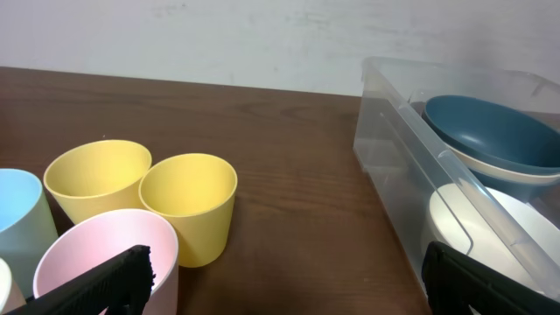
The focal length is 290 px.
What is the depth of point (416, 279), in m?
0.087
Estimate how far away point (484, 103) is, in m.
0.398
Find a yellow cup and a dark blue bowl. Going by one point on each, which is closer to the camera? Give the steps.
Yellow cup: pixel (189, 183), depth ≈ 27.3 cm
Dark blue bowl: pixel (491, 131), depth ≈ 40.3 cm
Depths: 27.3 < 40.3
Closer to the camera: yellow cup
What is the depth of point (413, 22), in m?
0.537
